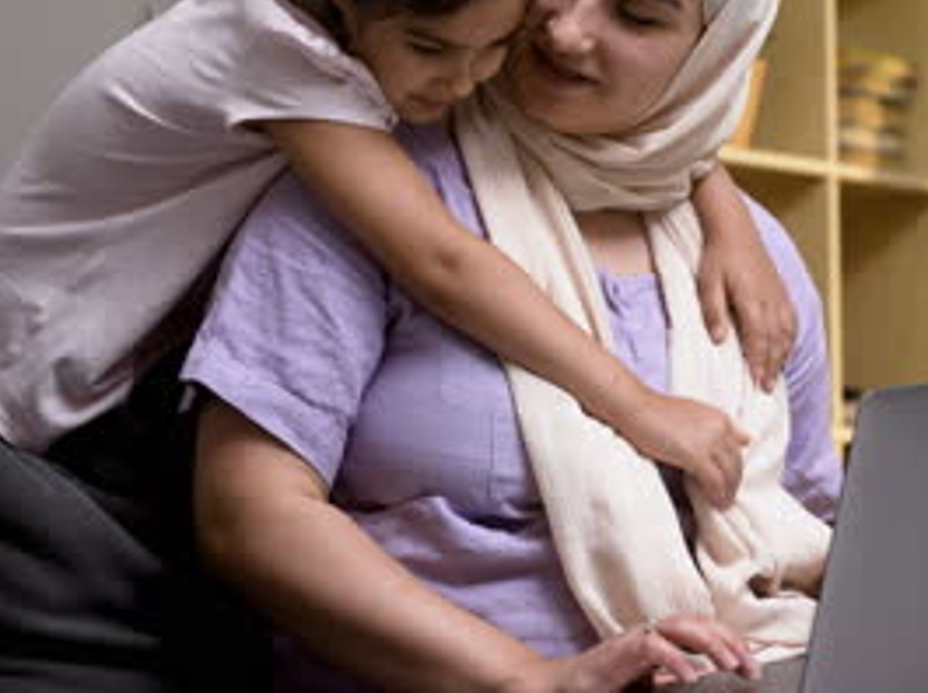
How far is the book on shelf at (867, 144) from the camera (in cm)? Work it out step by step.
Edge pixels: (838, 141), (903, 154)
Actual size ≈ 10.6 cm
Size in pixels = √((903 − 838)² + (154 − 141)²) = 66 px
Focal length ≈ 2200 px
Distance = focal length × actual size ÷ size in pixels = 2200 × 10.6 ÷ 66 = 353.3 cm
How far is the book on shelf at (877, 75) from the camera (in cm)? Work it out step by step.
Edge pixels: (838, 68), (917, 82)
Actual size ≈ 12.8 cm
Size in pixels = √((917 − 838)² + (82 − 68)²) = 80 px
Distance = focal length × actual size ÷ size in pixels = 2200 × 12.8 ÷ 80 = 352.0 cm
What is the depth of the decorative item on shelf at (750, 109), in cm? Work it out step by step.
Edge pixels: (766, 59), (738, 148)
Actual size ≈ 13.4 cm
Size in pixels = √((766 − 738)² + (148 − 59)²) = 93 px
Distance = focal length × actual size ÷ size in pixels = 2200 × 13.4 ÷ 93 = 317.0 cm
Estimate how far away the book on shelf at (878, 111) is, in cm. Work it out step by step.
Edge pixels: (838, 107), (908, 119)
Actual size ≈ 11.2 cm
Size in pixels = √((908 − 838)² + (119 − 107)²) = 71 px
Distance = focal length × actual size ÷ size in pixels = 2200 × 11.2 ÷ 71 = 347.0 cm
